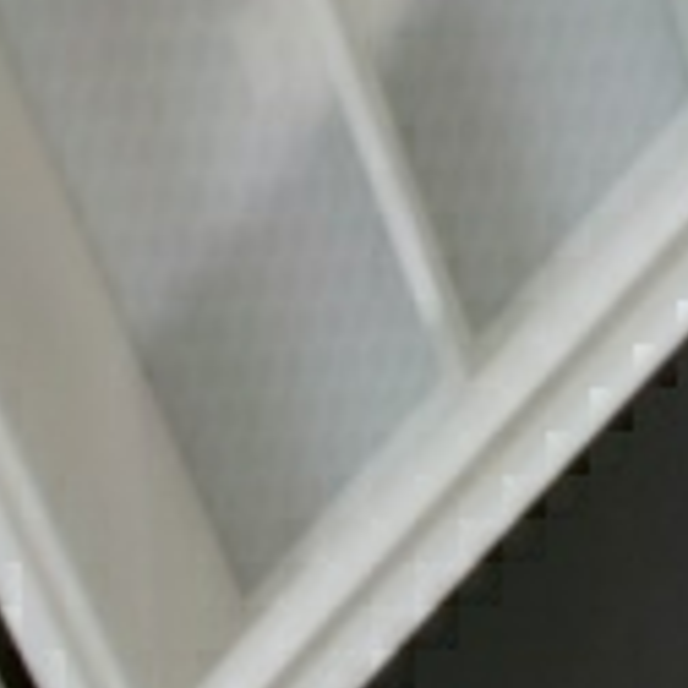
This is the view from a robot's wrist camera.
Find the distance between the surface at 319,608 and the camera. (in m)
0.154 meters
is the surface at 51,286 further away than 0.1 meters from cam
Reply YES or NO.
YES
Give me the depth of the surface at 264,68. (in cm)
19.0 centimeters
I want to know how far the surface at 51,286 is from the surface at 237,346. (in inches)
1.6 inches
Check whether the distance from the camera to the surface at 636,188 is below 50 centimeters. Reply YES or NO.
YES
